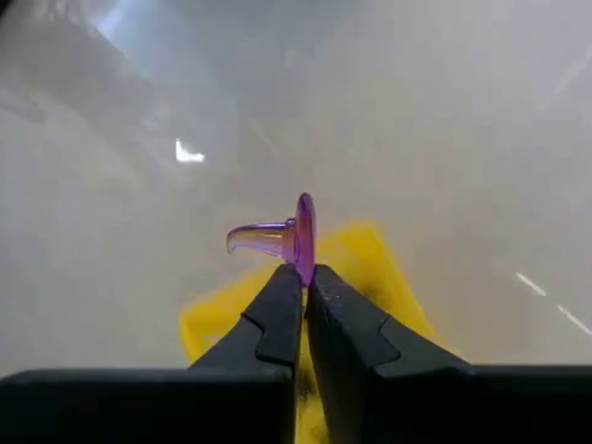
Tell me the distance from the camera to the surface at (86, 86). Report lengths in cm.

31.9 cm

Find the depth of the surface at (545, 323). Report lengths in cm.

20.6 cm

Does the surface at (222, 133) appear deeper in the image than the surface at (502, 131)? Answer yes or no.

yes

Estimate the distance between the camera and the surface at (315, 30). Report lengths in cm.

26.1 cm

